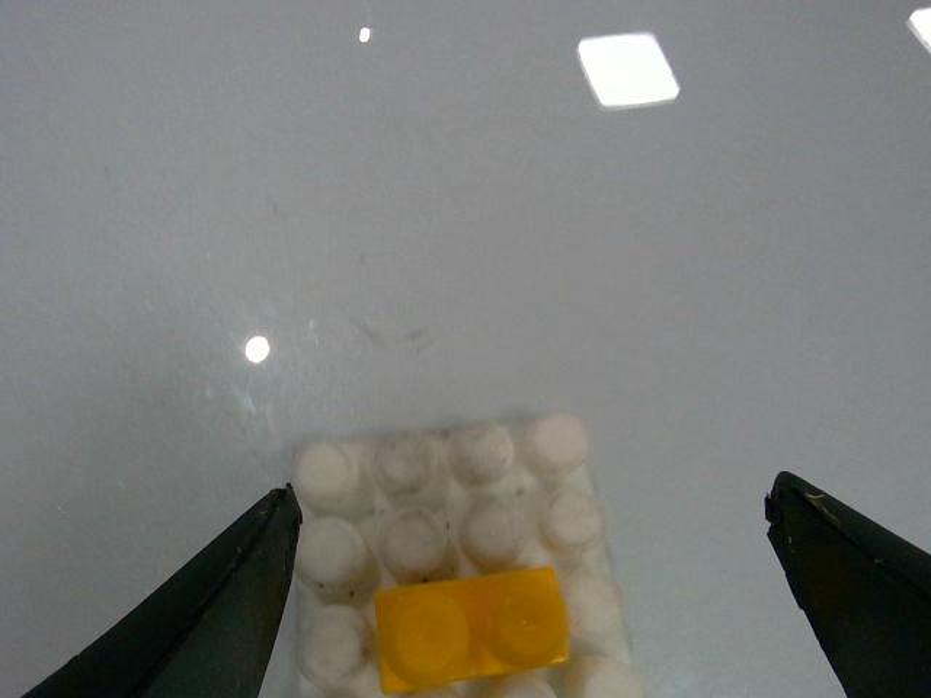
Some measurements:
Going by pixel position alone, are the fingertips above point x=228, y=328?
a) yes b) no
b
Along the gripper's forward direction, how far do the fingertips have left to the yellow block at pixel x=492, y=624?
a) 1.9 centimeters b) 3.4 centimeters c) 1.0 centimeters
b
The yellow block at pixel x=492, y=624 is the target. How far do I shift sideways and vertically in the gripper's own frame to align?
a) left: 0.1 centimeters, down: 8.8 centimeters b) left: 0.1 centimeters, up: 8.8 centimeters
a
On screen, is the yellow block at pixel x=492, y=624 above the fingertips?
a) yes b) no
b
